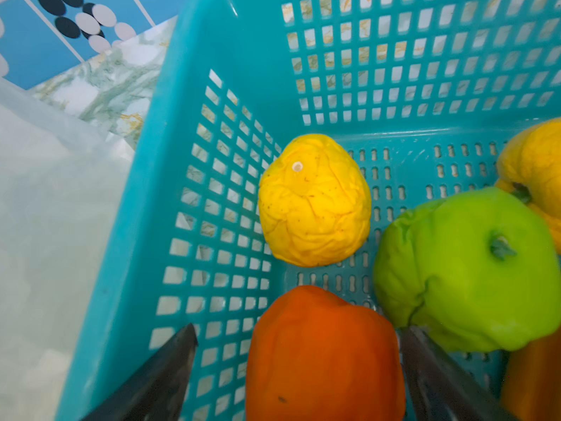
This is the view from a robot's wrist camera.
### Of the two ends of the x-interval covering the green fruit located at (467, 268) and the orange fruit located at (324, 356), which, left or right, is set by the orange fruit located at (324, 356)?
left

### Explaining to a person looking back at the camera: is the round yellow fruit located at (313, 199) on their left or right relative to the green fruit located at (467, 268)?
right

